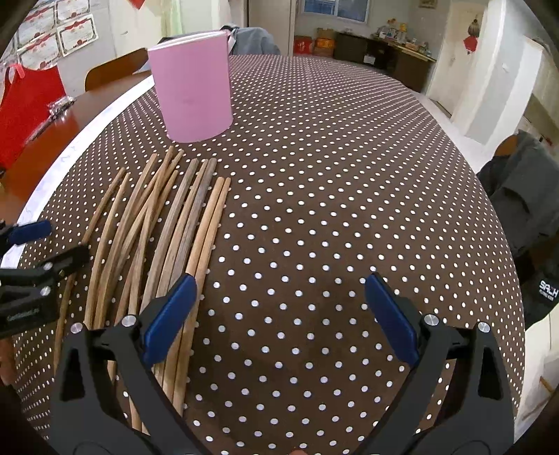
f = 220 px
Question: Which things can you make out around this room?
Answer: I can see a table with a dotted cover, thin wooden sticks, a pink cup, a red bag, chairs, papers on the wall and a window.

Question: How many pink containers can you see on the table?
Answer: There is one pink container on the table.

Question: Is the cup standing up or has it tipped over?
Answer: Standing upright

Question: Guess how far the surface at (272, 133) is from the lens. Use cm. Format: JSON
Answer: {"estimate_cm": 24.0}

